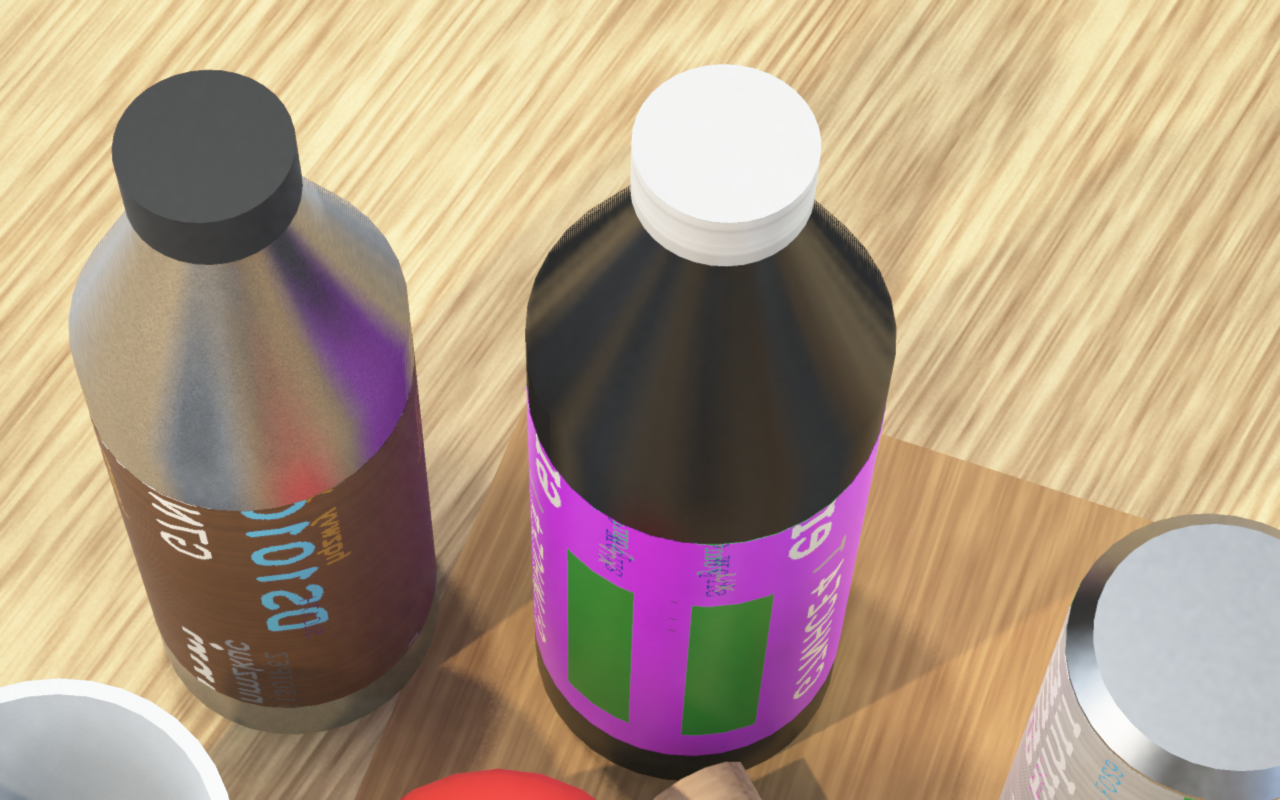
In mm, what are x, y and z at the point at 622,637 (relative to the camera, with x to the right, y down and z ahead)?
(-3, 46, 546)

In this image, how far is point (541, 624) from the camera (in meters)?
0.585

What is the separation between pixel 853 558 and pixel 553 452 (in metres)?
0.080

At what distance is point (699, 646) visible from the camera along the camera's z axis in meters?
0.541

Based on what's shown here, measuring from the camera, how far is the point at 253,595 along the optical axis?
1.786ft

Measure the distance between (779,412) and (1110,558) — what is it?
0.063 m

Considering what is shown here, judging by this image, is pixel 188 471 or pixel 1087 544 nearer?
pixel 188 471

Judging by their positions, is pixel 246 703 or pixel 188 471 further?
pixel 246 703

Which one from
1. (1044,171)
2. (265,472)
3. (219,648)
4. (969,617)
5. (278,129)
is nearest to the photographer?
(278,129)

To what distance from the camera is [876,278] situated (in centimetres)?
50.0

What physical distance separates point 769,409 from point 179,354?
0.101 m

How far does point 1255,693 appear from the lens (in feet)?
1.544

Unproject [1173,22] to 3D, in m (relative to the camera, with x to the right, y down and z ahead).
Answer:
(0.132, -0.093, 0.702)

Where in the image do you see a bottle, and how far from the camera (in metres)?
(702, 434), 0.478 metres

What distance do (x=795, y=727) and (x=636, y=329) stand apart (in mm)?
158

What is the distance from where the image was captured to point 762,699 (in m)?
0.572

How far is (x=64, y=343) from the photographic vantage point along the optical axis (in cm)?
65.2

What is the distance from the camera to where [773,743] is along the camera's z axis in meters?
0.600
